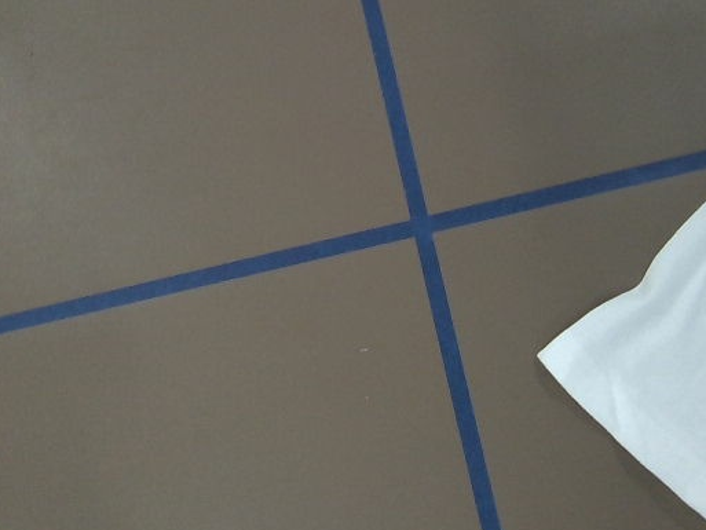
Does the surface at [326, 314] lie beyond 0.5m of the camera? No
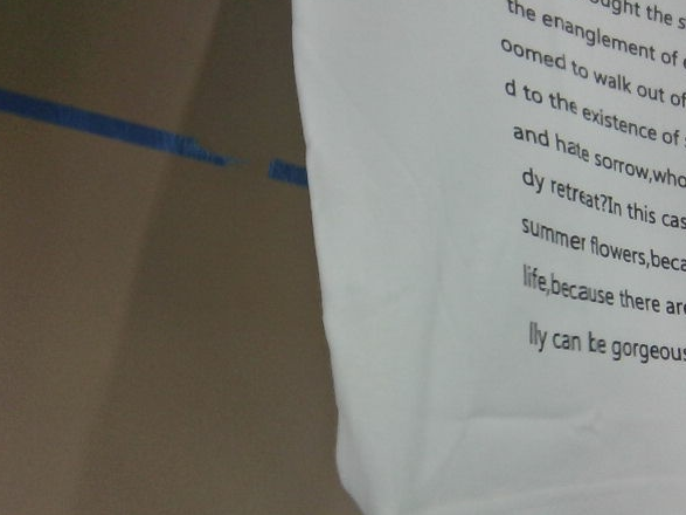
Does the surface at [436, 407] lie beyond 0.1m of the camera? Yes
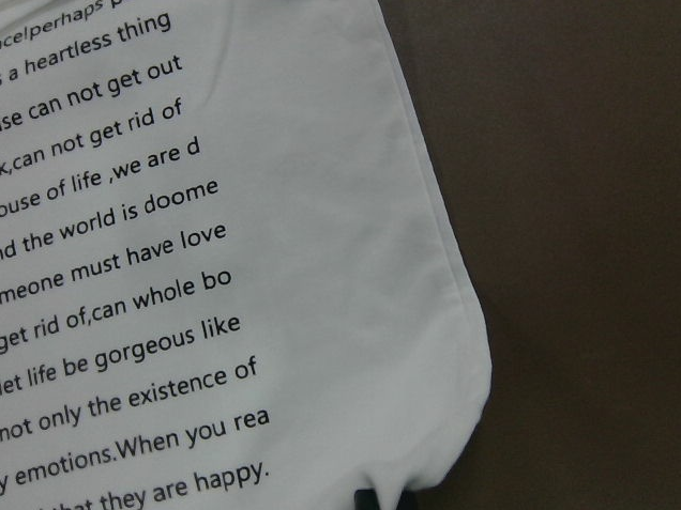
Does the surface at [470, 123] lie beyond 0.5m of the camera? No
